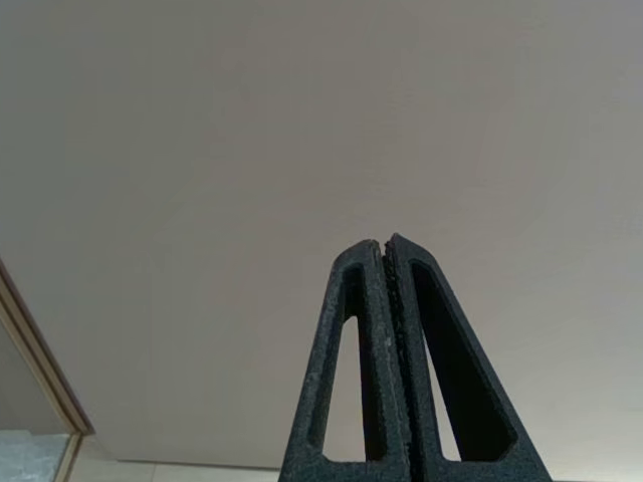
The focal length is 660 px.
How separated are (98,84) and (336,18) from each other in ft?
0.726

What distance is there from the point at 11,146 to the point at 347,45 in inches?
13.64

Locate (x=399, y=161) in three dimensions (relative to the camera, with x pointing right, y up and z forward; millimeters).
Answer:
(70, 71, 600)

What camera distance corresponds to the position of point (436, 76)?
54.9 centimetres

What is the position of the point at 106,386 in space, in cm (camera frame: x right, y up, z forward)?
(-29.0, -19.6, 86.6)

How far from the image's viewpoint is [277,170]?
2.043 ft

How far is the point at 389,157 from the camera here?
600 mm

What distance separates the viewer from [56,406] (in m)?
0.960

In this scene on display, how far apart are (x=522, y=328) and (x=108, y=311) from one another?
479 mm

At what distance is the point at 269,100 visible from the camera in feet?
1.905

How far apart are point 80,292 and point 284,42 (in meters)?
0.398

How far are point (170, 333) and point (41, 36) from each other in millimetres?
362

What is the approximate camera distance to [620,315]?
0.679 meters

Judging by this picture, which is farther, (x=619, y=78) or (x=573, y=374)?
(x=573, y=374)

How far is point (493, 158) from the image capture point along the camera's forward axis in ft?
1.927

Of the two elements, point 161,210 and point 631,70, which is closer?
point 631,70

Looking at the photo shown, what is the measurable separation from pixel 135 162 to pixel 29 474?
0.591 metres

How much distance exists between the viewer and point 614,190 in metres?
0.592

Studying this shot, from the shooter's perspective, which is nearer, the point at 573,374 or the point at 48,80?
the point at 48,80

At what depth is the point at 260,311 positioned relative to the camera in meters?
0.741

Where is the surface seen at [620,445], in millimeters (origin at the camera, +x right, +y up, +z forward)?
(378, -260, 808)
